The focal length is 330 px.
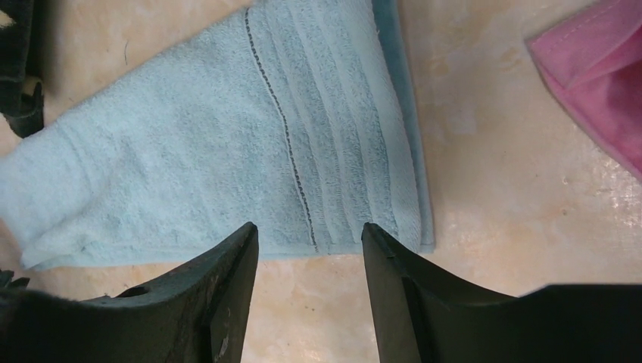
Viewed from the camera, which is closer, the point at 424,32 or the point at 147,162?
the point at 424,32

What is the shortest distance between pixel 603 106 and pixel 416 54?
2.94 inches

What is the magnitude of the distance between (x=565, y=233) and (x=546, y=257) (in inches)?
0.57

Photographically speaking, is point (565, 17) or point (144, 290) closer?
point (144, 290)

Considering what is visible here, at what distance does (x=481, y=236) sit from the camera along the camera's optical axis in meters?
0.16

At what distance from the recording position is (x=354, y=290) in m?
0.21

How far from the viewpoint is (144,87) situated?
0.23 m

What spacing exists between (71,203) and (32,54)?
15.0 cm

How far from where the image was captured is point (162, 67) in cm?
21.2

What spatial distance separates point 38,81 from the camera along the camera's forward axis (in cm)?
30.1

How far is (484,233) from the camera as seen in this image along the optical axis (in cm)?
16.1

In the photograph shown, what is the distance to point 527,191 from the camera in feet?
0.48

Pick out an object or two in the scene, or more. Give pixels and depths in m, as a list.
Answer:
- striped hem [341, 144]: 0.180 m
- pink towel [599, 83]: 0.119 m

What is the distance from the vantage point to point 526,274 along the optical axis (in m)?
0.16

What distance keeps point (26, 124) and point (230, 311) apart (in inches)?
14.57

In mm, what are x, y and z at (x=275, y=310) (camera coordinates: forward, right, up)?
(255, -36, -99)

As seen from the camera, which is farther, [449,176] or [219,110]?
[219,110]

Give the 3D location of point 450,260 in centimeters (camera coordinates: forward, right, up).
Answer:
(17.3, 6.9, -4.1)
